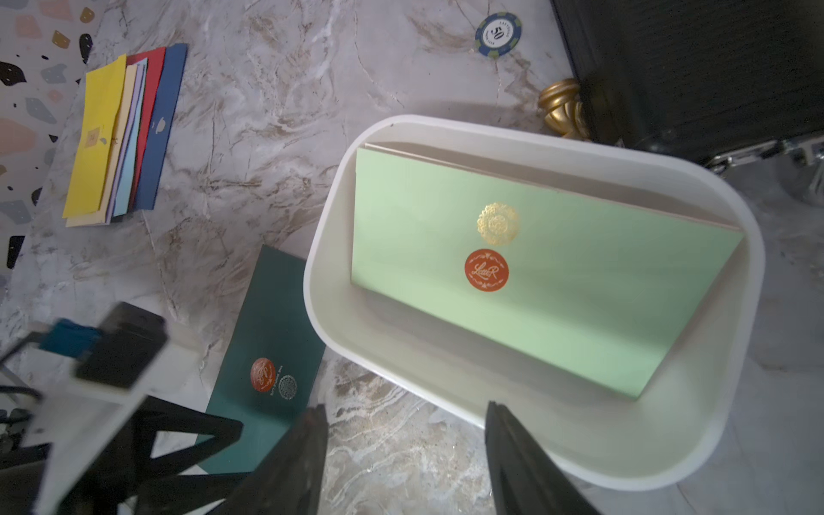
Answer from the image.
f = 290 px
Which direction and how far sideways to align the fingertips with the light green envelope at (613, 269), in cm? Right: 11.7 centimetres
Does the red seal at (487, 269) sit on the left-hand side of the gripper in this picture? No
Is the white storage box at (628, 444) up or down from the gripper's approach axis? Down
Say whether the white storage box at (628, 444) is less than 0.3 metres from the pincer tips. Yes
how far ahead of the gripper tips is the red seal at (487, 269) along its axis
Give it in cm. 11.2 centimetres
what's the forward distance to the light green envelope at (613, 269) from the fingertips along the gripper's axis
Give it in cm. 8.2 centimetres
